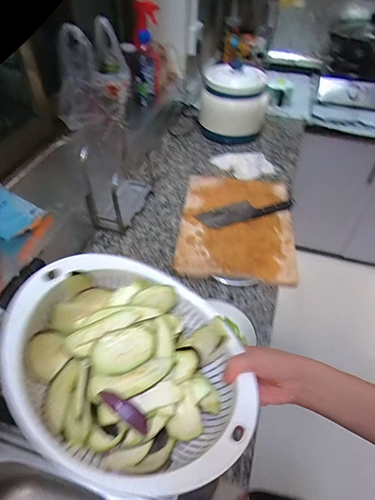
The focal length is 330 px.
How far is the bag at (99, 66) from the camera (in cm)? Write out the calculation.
Endpoints: (97, 15), (98, 122)
Physical span: about 29.1 cm
Span in the image = sqrt((98 - 97)^2 + (122 - 15)^2) = 107 px
Distance = focal length * physical span / span in the image = 330 * 29.1 / 107 = 89.7 cm
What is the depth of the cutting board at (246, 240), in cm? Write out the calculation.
Endpoints: (174, 251), (295, 251)
Physical span: about 32.7 cm
Span in the image = 295 - 174 = 121 px
Distance = focal length * physical span / span in the image = 330 * 32.7 / 121 = 89.2 cm
